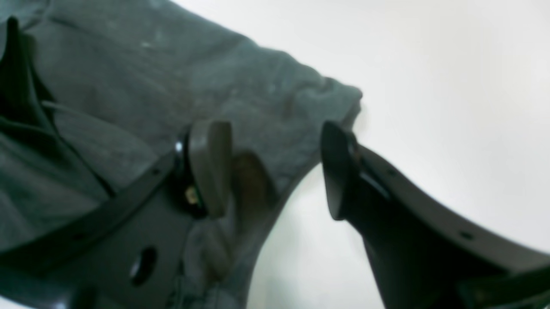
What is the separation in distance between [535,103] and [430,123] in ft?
0.219

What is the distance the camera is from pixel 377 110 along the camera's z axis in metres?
0.138

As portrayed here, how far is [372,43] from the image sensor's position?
0.458 feet

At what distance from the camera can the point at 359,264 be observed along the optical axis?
141mm

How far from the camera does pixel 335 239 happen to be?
14.1 cm

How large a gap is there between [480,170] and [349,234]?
87mm

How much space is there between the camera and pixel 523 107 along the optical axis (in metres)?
0.139

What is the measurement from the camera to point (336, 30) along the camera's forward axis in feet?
0.460

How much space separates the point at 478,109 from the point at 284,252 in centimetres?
14.3

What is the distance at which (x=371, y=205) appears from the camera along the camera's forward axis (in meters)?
0.076

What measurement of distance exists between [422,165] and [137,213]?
146 mm

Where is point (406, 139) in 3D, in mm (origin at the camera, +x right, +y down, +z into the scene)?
(77, -9, 139)

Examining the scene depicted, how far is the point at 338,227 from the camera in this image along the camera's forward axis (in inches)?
5.59

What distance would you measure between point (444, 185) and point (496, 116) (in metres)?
0.052

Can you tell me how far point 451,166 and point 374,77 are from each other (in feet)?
0.232

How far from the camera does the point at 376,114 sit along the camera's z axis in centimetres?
13.8

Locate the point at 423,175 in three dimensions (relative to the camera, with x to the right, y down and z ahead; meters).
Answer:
(0.088, 0.012, 0.140)

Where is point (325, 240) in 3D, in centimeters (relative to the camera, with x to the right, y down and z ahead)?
(3.0, 5.1, 14.1)
